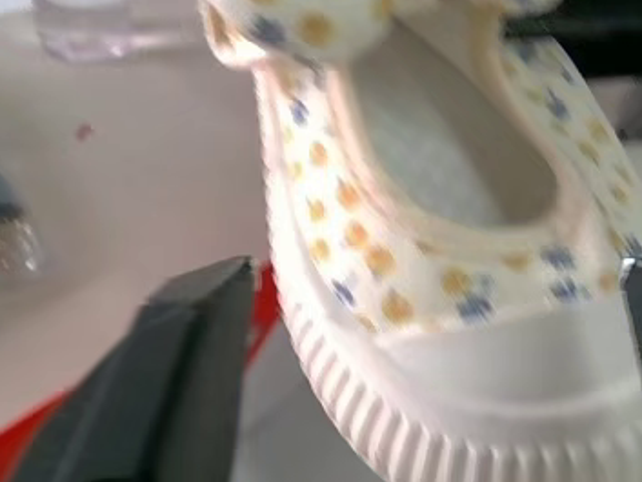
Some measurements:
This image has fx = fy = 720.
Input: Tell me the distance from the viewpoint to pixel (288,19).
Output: It's 11.2 cm away.
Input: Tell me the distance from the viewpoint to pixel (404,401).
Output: It's 12.8 cm away.
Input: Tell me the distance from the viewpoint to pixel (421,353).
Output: It's 12.8 cm away.
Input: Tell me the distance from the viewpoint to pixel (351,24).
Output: It's 11.5 cm away.
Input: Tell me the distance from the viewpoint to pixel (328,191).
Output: It's 13.5 cm away.
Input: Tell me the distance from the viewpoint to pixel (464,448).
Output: It's 12.4 cm away.
